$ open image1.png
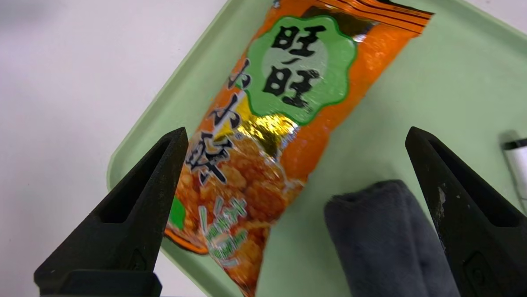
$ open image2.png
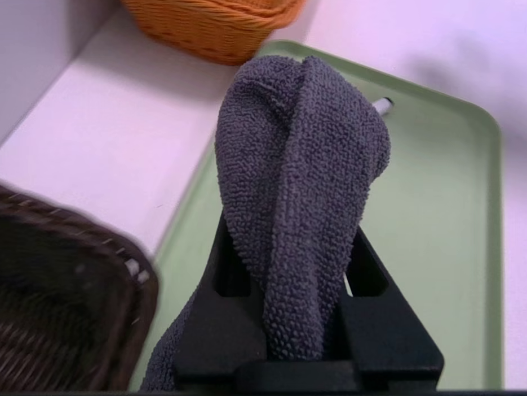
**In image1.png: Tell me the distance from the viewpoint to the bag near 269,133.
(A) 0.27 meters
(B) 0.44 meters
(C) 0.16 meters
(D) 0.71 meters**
C

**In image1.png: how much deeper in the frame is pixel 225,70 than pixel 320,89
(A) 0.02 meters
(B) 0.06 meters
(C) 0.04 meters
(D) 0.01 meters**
B

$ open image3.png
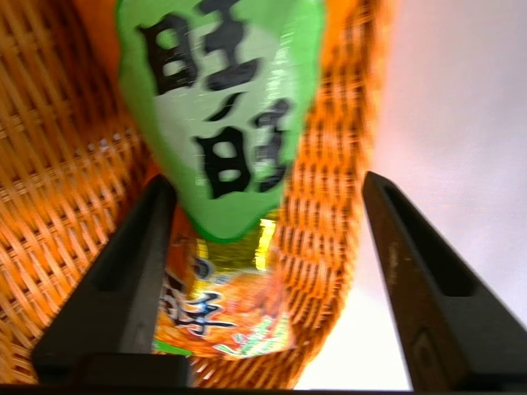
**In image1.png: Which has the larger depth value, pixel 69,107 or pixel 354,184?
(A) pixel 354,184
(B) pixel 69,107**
B

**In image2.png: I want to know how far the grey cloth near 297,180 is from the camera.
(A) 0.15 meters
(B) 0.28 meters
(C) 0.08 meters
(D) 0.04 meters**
C

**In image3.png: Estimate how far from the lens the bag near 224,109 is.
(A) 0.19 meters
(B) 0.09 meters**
B

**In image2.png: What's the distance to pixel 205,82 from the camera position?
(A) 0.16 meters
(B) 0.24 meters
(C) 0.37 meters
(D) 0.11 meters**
C

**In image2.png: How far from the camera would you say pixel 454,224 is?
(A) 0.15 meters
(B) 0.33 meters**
B

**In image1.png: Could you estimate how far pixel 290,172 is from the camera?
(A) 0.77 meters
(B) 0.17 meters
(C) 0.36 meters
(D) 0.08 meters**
B

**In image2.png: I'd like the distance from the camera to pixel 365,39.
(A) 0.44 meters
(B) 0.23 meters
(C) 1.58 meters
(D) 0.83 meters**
A

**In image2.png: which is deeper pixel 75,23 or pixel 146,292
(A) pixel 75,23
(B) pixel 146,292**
A

